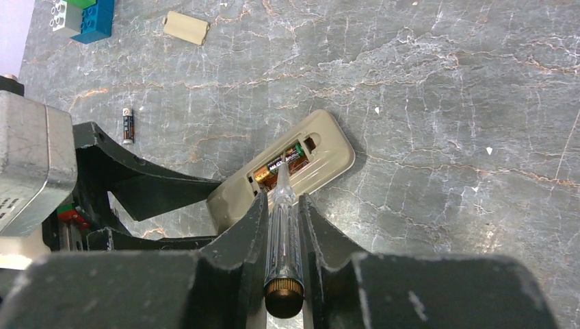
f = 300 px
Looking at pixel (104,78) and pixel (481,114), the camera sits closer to pixel (481,114).
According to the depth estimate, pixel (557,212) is 15.7 cm from the camera.
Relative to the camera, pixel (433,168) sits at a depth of 18.7 cm.
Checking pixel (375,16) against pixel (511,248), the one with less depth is pixel (511,248).
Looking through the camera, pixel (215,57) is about 28.7 cm away.
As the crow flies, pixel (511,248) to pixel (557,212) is 2.9 cm.
